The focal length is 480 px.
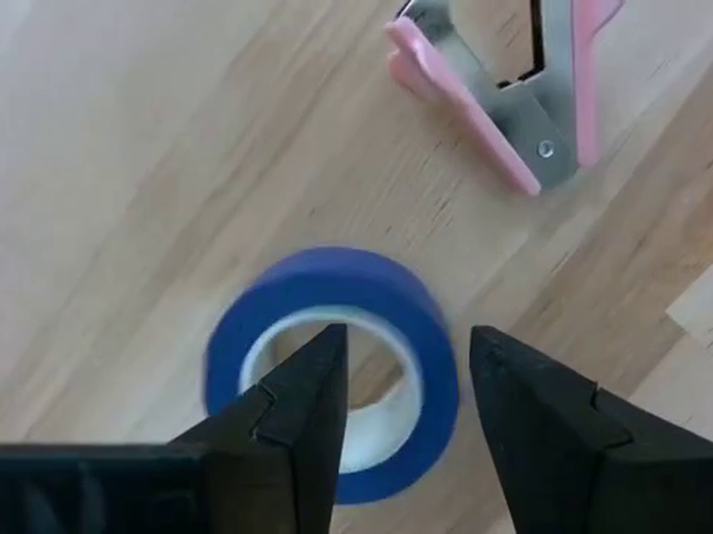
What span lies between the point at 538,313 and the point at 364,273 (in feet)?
0.186

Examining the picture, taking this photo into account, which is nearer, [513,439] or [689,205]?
[513,439]

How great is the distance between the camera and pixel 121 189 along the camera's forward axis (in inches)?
5.03

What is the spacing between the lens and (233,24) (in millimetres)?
119

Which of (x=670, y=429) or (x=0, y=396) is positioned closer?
(x=670, y=429)

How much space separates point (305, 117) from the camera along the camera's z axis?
12.4cm

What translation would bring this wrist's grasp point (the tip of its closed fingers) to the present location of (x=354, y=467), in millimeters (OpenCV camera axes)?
(-13, 28, 6)

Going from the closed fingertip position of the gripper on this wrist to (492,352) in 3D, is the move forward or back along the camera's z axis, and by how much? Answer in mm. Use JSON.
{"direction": "back", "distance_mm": 20}

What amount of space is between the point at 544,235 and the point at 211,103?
94 millimetres

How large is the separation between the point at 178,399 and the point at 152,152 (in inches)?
2.76

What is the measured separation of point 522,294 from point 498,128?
46mm

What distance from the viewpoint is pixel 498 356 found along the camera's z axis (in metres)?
0.086

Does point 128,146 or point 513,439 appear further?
point 128,146

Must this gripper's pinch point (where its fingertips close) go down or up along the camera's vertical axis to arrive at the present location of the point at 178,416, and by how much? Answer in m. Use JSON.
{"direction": "down", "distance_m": 0.024}

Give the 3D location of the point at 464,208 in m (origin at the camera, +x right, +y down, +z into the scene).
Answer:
(0.029, -0.016, 0.128)

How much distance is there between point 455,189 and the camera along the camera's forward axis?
0.127 meters

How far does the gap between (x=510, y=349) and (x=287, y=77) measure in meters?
0.085

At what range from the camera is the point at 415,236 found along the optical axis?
130 mm

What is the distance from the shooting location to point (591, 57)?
117 millimetres

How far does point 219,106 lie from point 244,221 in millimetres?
30

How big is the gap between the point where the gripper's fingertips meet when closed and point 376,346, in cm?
2.9

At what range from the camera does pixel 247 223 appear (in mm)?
129

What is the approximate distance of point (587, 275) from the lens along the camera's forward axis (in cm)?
13.1

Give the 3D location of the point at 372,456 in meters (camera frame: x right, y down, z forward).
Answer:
(0.004, 0.046, 0.116)

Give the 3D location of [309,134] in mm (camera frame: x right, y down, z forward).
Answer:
(-12, -34, 124)
